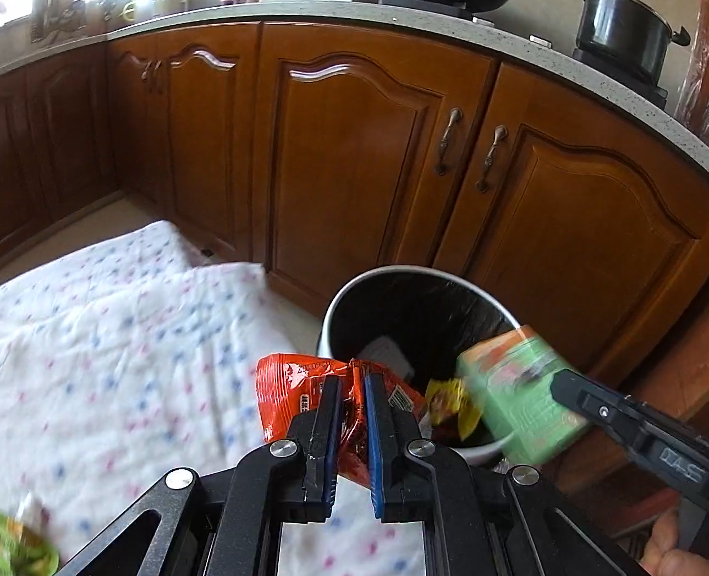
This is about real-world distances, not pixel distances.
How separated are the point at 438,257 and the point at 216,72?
2.090 ft

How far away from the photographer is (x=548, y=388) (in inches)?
7.08

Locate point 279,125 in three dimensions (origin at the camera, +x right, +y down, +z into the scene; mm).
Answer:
(-148, -325, 612)

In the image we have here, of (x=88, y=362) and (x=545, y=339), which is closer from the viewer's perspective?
(x=88, y=362)

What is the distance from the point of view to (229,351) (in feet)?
0.847

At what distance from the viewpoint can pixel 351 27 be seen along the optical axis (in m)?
0.428

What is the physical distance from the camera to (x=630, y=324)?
42.8cm

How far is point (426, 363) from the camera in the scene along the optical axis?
0.381 meters

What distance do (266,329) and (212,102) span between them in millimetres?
665

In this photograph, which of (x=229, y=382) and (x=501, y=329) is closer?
(x=229, y=382)

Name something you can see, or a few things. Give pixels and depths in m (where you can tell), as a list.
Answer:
- green drink carton (520, 393)
- red crinkled foil snack wrapper (286, 393): 0.113 m
- white round black-lined bin (419, 273): 0.339 m

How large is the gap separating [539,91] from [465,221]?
0.244m

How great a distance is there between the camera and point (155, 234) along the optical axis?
450 mm

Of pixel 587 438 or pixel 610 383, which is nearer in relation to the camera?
pixel 610 383

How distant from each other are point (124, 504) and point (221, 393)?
11.5 centimetres

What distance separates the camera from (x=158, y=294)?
0.938ft

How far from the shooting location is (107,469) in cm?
16.3

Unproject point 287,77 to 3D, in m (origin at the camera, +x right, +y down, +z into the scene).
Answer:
(-0.123, -0.396, 0.540)
